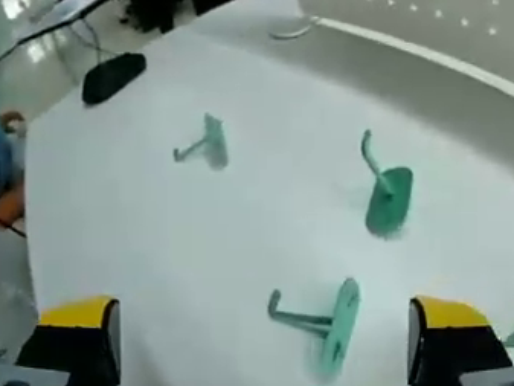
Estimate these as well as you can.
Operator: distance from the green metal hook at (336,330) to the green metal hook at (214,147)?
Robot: 16.4 cm
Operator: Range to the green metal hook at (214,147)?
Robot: 24.5 cm
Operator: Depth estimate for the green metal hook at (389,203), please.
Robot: 16.7 cm
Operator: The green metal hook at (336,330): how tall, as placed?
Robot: 1.9 cm
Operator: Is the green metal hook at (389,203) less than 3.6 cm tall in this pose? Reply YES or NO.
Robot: YES
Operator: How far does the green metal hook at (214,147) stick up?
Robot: 1.8 cm
